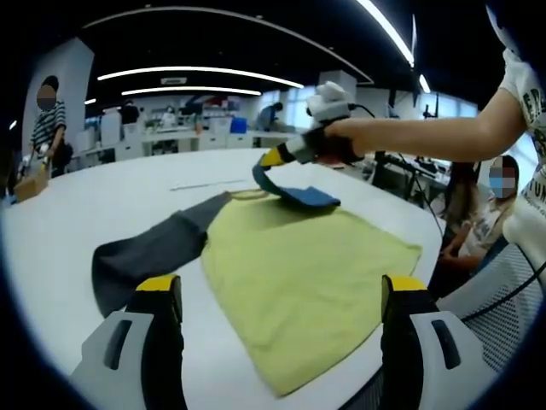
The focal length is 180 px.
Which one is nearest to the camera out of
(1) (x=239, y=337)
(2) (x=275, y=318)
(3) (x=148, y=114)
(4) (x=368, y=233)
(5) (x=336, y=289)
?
(1) (x=239, y=337)

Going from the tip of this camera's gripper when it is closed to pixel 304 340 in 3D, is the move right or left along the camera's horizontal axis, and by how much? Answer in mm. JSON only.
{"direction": "right", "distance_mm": 27}

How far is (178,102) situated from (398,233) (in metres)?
6.584

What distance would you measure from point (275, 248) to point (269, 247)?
1.1 centimetres

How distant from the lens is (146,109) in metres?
4.156

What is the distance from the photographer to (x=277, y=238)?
12.22 inches

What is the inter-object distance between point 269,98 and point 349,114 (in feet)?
21.118

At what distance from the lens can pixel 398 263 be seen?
265 millimetres

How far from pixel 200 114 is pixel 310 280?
20.109 feet

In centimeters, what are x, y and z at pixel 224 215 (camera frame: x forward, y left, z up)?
(35.8, 11.4, -3.1)

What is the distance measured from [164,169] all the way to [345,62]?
4.281 meters

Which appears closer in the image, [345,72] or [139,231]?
[139,231]

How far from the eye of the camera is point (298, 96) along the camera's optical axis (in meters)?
5.098

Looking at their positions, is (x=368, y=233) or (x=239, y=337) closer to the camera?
(x=239, y=337)

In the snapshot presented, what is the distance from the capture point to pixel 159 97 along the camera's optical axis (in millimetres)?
4268

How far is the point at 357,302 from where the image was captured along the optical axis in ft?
0.635

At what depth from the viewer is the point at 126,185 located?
0.440m

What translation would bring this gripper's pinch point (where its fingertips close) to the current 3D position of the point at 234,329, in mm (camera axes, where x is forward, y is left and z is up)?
(27, 46, -85)

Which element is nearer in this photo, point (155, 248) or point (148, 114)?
point (155, 248)

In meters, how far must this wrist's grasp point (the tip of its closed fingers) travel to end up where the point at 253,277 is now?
0.118

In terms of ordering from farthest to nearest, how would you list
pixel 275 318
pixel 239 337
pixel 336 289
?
1. pixel 336 289
2. pixel 275 318
3. pixel 239 337

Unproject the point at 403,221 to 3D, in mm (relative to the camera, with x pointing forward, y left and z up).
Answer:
(425, -350, -60)

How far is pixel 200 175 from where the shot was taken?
59.0cm

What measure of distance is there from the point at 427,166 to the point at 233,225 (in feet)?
2.650

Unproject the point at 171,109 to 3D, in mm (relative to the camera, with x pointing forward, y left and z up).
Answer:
(4561, 3528, 2946)

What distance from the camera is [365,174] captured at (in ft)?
7.953

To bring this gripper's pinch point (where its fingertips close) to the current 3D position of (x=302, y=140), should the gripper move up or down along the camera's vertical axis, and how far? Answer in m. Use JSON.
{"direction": "up", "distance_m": 0.147}
